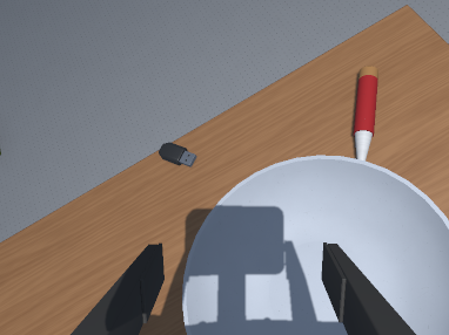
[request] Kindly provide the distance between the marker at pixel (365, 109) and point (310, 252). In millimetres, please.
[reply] 126 millimetres
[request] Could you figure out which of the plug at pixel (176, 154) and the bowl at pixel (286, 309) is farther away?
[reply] the plug
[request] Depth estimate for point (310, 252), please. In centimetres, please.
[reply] 29.6 centimetres
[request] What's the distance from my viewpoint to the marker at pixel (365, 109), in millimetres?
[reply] 319 millimetres
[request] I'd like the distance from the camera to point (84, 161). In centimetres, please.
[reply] 133.6 centimetres
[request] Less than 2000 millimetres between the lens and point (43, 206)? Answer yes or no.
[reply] yes
